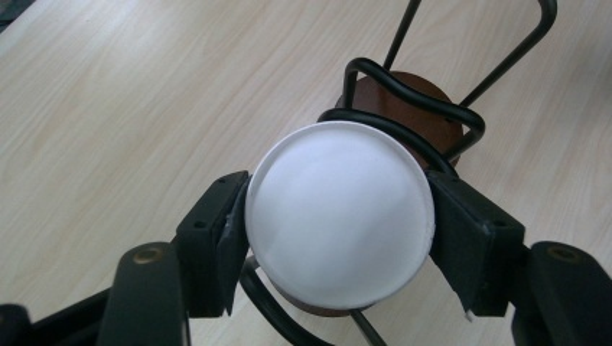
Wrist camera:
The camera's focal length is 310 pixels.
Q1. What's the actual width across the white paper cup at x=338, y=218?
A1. 5.2 cm

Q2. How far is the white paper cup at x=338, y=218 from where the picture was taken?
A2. 8.5 cm

